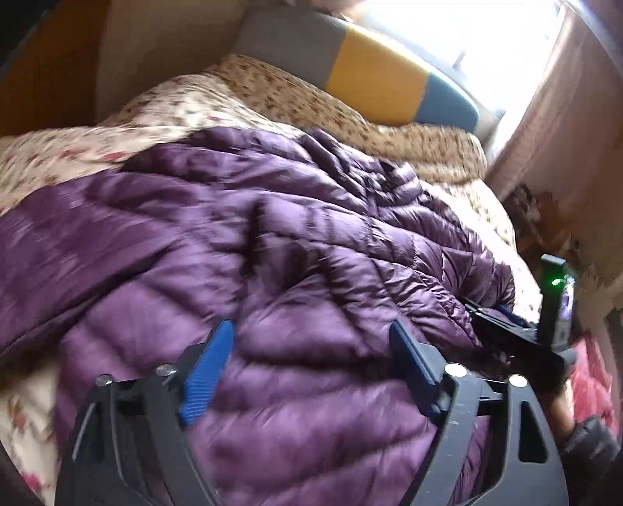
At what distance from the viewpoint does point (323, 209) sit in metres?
0.200

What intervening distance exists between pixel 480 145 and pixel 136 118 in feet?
4.265

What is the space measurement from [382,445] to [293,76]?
0.882 meters

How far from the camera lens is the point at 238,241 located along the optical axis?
6.03 inches

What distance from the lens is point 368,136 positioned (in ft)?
2.420

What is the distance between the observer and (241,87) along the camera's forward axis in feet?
2.039

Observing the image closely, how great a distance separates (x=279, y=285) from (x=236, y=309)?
0.032 meters

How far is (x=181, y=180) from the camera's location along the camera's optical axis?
16.2 cm

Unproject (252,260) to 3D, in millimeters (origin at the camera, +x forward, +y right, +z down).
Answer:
(150, -38, -1)

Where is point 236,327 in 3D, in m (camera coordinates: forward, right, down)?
(0.119, -0.040, 0.034)

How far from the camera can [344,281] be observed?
15.8 centimetres

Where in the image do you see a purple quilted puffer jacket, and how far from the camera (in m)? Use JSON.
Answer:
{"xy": [272, 241], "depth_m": 0.159}

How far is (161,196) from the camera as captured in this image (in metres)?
0.144

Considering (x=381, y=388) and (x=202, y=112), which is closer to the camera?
(x=381, y=388)

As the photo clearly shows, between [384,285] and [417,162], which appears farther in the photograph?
[417,162]

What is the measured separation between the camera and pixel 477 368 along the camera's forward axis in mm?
164

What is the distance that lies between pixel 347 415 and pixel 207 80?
0.766 metres

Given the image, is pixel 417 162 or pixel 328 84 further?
pixel 417 162
